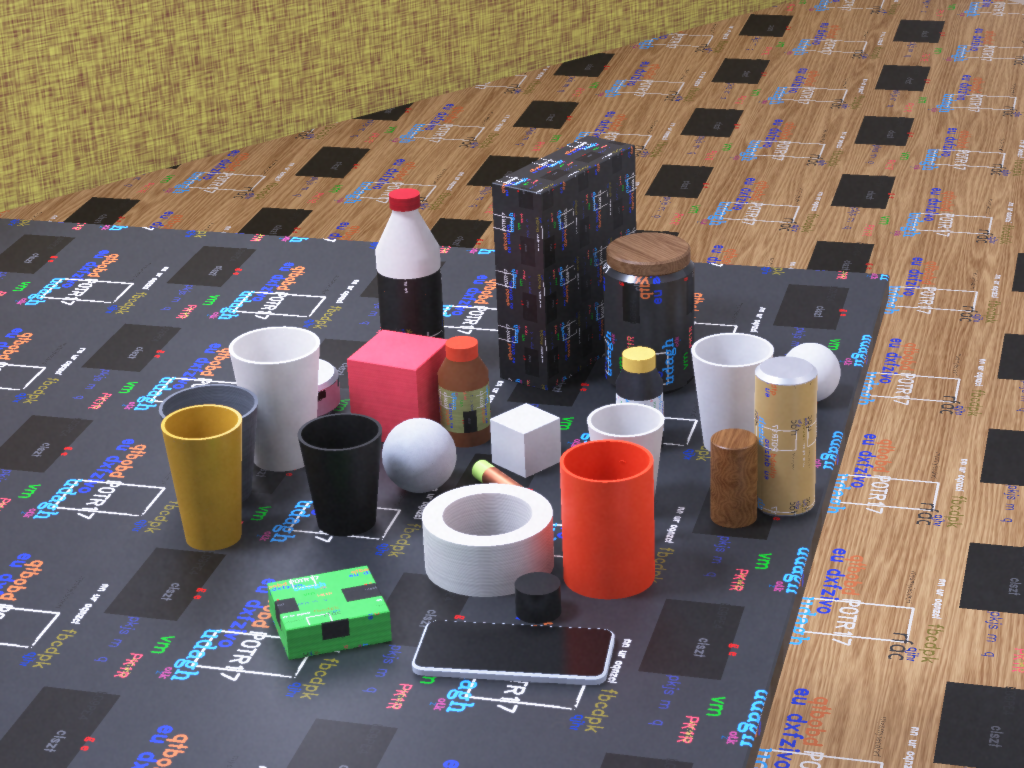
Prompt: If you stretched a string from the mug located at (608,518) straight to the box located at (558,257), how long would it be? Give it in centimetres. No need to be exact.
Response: 43 cm

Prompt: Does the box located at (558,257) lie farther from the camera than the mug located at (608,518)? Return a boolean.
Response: true

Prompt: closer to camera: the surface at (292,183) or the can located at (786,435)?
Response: the can located at (786,435)

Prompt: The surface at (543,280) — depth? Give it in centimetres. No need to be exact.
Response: 219 cm

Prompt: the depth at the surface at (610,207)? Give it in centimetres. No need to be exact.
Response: 225 cm

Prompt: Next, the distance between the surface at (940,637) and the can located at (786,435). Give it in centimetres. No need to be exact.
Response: 140 cm

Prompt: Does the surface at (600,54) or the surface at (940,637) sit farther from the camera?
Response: the surface at (600,54)

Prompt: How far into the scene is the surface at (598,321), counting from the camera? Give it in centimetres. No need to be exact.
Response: 228 cm

